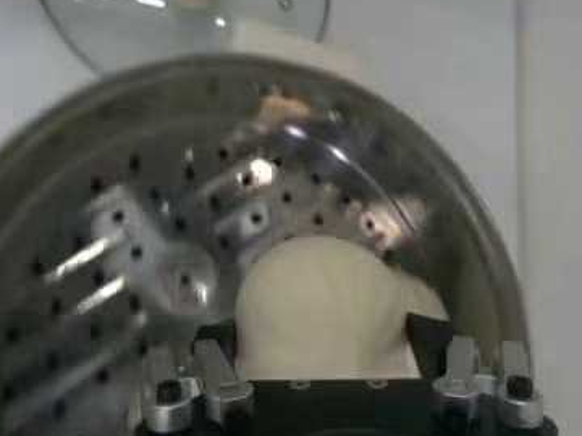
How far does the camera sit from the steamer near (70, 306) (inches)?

11.4 in

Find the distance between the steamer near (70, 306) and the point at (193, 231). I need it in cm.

7.8 cm

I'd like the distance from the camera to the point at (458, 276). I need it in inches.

12.5 in

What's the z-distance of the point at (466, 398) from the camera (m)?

0.150 m

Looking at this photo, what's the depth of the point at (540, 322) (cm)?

54.7 cm

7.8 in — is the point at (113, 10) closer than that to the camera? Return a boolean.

False

